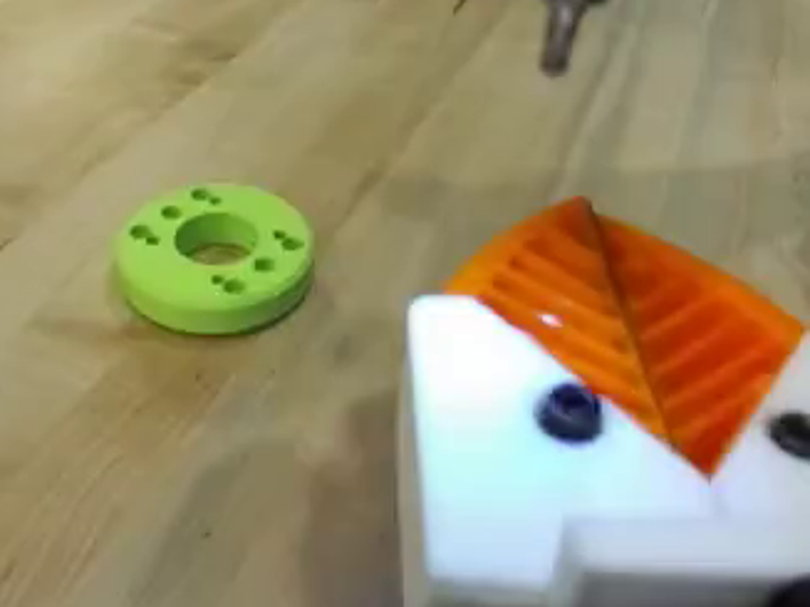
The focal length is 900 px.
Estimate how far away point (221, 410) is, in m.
0.357
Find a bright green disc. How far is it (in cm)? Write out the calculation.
Pixel: (211, 248)
Edges: (115, 258), (310, 258)
Apparent size = 310 - 115 = 195 px
Physical size ~ 8.6 cm
Distance = focal length * physical size / apparent size = 900 * 8.6 / 195 = 39.7 cm
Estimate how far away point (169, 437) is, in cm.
34.5
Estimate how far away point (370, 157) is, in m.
0.510
